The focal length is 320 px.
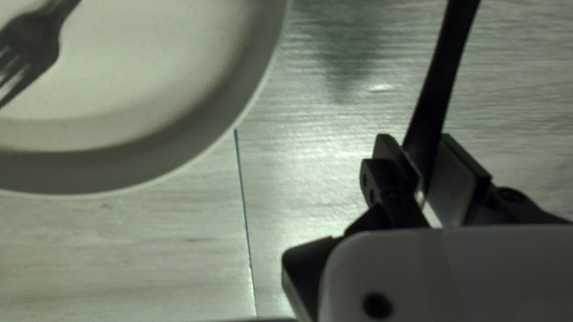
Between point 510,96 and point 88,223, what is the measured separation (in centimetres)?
29.7

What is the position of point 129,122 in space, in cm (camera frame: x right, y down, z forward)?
(-8.7, -2.1, 18.3)

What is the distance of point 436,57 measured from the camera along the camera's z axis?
0.456 feet

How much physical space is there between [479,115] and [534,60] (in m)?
0.041

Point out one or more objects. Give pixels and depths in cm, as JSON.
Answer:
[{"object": "plate", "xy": [134, 98], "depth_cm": 17.6}, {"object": "black knife", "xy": [440, 67], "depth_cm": 13.7}]

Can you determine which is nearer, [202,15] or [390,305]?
[390,305]

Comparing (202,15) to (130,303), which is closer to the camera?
(202,15)

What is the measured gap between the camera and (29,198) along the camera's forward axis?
0.214 meters

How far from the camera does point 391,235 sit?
8.2cm

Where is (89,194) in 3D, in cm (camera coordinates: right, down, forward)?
(-11.0, 2.0, 18.3)

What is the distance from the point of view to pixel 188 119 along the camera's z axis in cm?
18.1

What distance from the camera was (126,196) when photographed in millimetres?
219

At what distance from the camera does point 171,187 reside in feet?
0.716

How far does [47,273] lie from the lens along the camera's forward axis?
0.258 metres

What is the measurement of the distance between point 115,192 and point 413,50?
186 mm

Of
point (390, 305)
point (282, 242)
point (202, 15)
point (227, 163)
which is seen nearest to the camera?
point (390, 305)

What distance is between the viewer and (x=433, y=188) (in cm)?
15.0

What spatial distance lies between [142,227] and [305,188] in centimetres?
12.4
